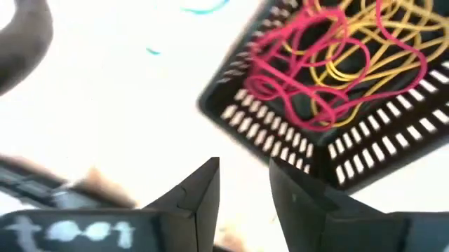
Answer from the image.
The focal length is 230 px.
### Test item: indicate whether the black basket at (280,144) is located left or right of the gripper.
right

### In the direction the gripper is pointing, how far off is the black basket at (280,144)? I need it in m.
approximately 0.050 m

